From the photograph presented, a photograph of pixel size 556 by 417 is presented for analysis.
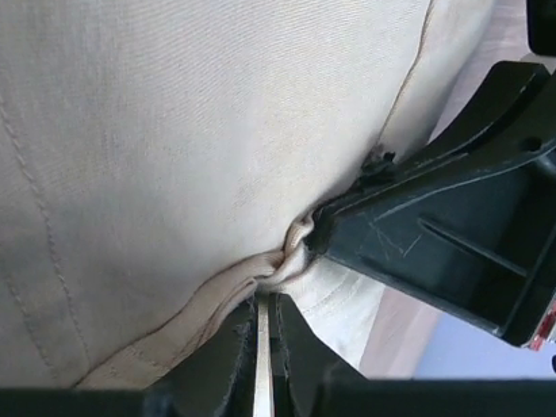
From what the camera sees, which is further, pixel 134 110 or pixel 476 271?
pixel 476 271

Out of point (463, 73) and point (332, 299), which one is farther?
point (463, 73)

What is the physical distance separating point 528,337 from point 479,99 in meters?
0.092

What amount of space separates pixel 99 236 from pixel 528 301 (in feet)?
0.501

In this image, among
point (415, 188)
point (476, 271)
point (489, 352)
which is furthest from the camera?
point (489, 352)

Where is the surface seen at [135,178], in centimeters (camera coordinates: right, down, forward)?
(-2.4, -0.5, 9.0)

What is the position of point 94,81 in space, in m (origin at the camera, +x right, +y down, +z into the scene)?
(-0.026, -0.018, 0.075)

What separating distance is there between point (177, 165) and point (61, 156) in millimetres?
26

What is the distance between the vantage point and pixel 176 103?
92 millimetres

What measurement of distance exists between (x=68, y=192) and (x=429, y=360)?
2.596 ft

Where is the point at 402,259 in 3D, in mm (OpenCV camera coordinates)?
(40, 16, 168)

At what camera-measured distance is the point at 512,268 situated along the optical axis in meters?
0.183

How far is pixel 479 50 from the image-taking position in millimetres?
249

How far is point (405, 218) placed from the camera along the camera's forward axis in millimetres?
165

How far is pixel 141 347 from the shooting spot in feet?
0.369

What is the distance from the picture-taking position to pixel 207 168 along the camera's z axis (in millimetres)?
107

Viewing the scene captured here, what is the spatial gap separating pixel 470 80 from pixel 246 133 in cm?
17.7

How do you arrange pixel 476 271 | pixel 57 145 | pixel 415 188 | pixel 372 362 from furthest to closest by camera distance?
pixel 372 362 → pixel 476 271 → pixel 415 188 → pixel 57 145

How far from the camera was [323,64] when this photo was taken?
0.130 metres

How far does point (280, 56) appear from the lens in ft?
0.372

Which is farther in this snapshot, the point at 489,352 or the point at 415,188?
the point at 489,352

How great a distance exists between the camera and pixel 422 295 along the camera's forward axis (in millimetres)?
173

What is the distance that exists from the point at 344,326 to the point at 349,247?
85 millimetres
